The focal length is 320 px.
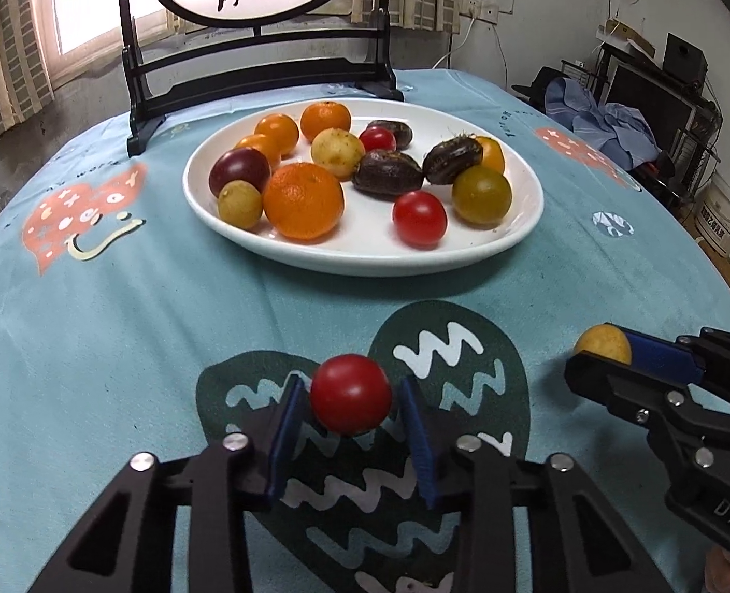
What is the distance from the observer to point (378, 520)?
95 mm

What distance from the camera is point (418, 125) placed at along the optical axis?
0.28m

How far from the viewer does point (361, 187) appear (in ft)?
0.67

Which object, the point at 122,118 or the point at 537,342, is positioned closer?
the point at 537,342

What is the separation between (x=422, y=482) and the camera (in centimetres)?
7.3

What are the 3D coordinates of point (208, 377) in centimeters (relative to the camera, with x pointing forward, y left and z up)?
(12.0, 6.6, -3.4)

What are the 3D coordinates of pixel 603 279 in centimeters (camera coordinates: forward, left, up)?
(18.1, -17.1, 1.3)

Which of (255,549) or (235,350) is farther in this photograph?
(235,350)

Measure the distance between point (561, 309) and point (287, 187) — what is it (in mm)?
167

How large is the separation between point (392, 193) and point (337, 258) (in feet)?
0.31

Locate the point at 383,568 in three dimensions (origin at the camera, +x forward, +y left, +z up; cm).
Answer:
(8.2, -0.8, -9.7)

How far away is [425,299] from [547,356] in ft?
0.23

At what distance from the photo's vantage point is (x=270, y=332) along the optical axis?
142mm

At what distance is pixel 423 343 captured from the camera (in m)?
0.14

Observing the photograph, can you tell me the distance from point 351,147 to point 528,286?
146mm

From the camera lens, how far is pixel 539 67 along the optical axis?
952 millimetres

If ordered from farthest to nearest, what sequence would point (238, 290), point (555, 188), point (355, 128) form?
point (355, 128), point (555, 188), point (238, 290)

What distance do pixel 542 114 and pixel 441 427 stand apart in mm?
560

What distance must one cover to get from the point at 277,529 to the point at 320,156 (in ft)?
0.70

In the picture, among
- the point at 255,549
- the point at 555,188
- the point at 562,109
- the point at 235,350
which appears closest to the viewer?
the point at 255,549

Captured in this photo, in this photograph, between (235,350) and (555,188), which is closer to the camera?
(235,350)

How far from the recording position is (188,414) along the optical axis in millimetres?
113

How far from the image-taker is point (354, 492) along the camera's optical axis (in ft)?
0.33
